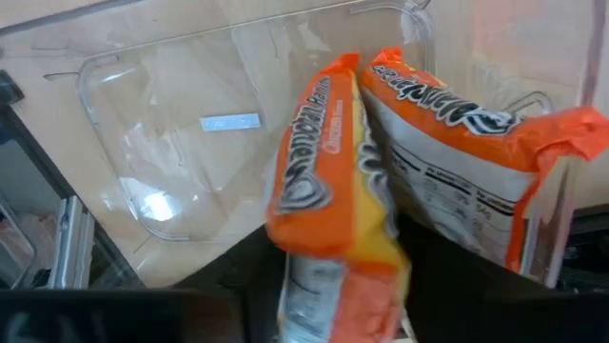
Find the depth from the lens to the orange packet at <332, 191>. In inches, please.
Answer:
2.8
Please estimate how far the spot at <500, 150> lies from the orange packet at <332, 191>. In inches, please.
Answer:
1.5
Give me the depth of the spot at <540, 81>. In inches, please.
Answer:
6.2
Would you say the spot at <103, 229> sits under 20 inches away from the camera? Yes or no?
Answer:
Yes
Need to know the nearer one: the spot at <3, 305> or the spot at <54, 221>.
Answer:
spot at <3, 305>
